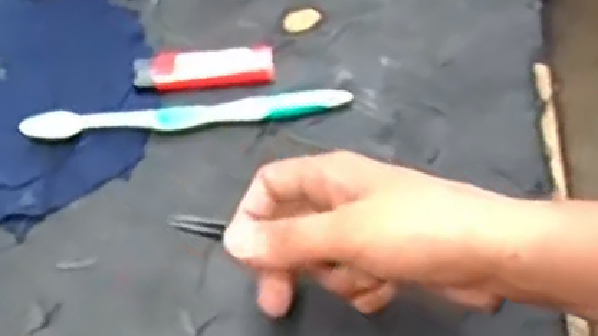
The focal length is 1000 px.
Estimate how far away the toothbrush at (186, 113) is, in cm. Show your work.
Edge pixels: (17, 130), (352, 102)
Physical span parallel to the image plane ≈ 18.6 cm
Span in pixels = √((352 − 17)² + (130 − 102)²) = 336 px
Distance = focal length × physical span ÷ span in pixels = 1000 × 18.6 ÷ 336 = 55.4 cm
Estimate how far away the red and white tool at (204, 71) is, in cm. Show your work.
Edge pixels: (134, 75), (274, 65)
Physical span parallel to the image plane ≈ 8.1 cm
Span in pixels = √((274 − 134)² + (75 − 65)²) = 140 px
Distance = focal length × physical span ÷ span in pixels = 1000 × 8.1 ÷ 140 = 57.9 cm
